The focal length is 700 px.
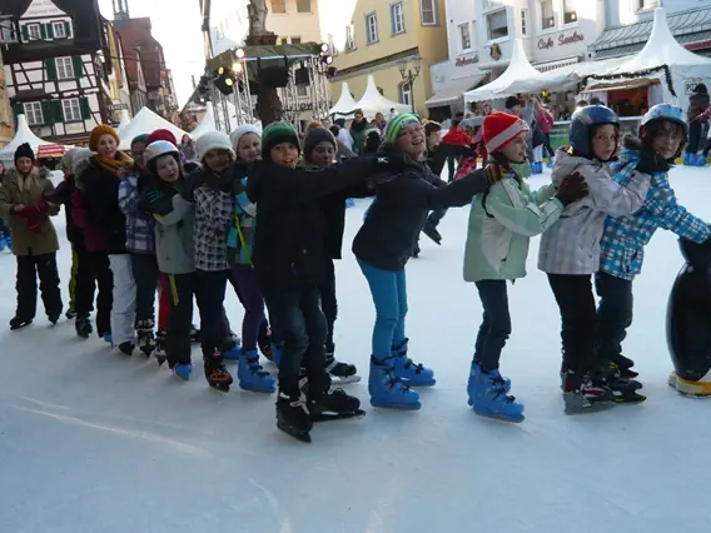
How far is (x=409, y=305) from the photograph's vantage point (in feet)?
17.4

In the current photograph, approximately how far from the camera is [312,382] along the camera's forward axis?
130 inches

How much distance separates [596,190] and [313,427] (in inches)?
64.2

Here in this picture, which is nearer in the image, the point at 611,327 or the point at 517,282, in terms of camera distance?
the point at 611,327

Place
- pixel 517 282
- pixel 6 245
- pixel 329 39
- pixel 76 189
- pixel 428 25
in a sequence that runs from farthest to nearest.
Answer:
1. pixel 329 39
2. pixel 428 25
3. pixel 6 245
4. pixel 517 282
5. pixel 76 189

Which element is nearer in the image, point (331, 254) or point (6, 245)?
point (331, 254)

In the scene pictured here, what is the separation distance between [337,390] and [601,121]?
1691 millimetres

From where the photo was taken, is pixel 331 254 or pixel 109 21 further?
pixel 109 21

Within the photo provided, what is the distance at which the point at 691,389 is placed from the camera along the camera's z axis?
318cm

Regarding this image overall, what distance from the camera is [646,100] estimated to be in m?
16.7

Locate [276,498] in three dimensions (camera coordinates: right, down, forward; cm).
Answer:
(-30, 87, 262)

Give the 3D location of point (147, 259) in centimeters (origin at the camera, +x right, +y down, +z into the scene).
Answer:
(-130, -4, 441)

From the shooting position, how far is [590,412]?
3.11 metres

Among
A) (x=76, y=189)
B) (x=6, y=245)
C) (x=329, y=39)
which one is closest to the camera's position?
(x=76, y=189)

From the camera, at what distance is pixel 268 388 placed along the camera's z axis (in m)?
3.76

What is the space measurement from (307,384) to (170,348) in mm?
1099

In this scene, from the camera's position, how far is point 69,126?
35821 millimetres

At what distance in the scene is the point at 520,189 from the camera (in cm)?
302

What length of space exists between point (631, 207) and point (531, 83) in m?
15.9

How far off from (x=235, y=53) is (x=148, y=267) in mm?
9940

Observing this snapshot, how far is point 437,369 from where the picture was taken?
153 inches

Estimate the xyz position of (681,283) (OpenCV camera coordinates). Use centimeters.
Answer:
(153, 8, 324)

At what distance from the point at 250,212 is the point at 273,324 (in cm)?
60
